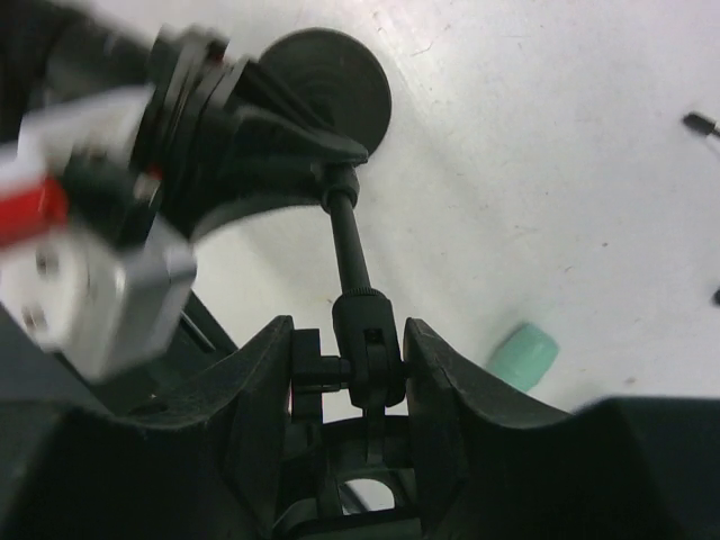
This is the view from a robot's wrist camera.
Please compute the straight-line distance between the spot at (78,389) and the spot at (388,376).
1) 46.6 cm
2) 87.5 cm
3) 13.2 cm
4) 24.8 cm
1) 46.6 cm

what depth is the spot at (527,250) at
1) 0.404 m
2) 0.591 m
1) 0.404 m

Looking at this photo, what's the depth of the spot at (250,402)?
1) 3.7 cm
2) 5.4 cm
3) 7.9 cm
3) 7.9 cm

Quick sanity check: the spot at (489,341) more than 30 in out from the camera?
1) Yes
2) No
2) No

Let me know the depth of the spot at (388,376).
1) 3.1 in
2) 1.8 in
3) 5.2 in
3) 5.2 in

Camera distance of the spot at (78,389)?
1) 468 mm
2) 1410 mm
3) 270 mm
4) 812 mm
1) 468 mm

